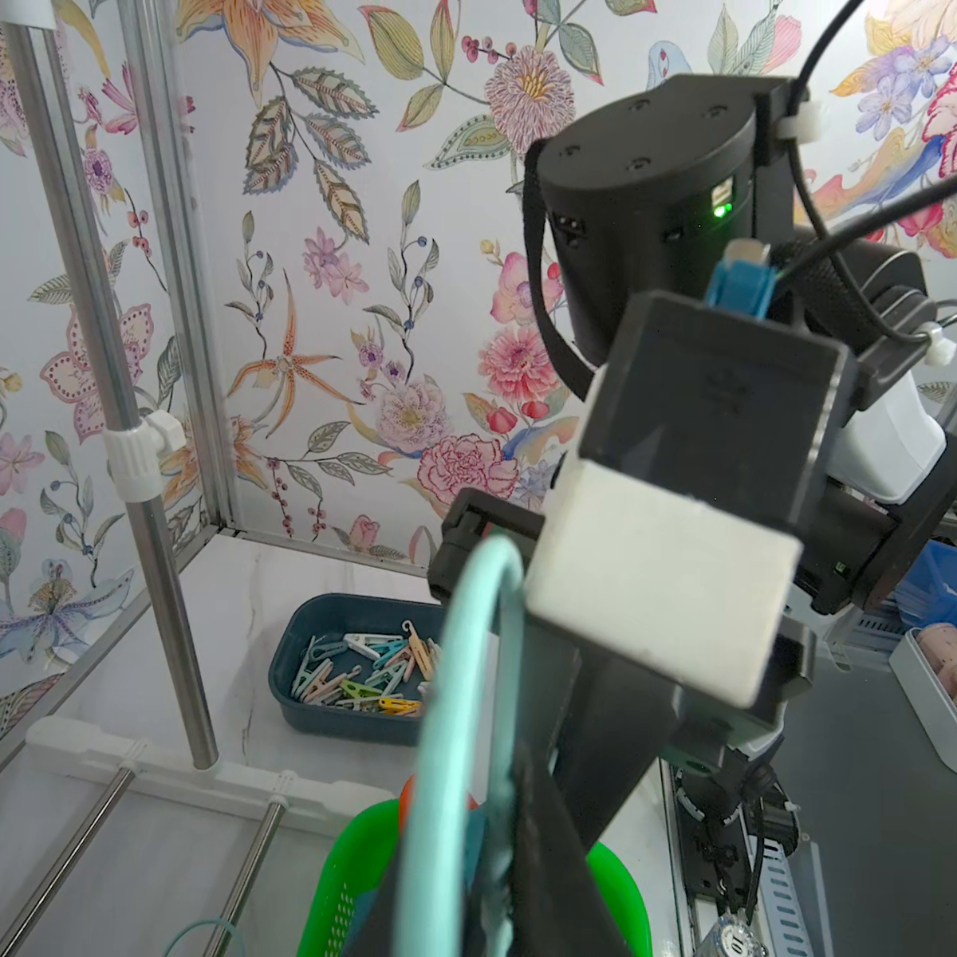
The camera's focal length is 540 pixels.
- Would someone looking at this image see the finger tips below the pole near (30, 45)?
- yes
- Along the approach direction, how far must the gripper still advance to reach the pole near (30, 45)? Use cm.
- roughly 24.0 cm
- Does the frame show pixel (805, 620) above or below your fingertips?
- above
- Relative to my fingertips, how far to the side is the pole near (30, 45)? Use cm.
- left by 21.1 cm
